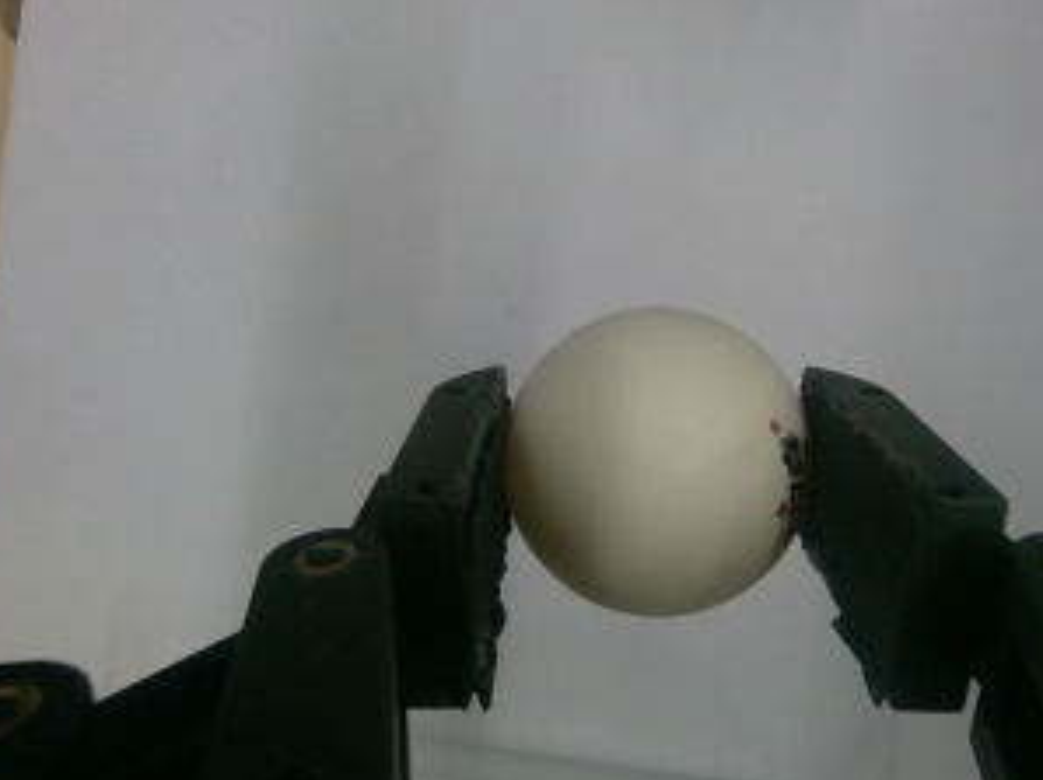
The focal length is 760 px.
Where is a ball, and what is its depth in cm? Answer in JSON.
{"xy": [652, 463], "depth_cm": 7.8}
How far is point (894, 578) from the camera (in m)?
0.07
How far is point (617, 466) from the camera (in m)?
0.08
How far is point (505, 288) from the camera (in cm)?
31.6
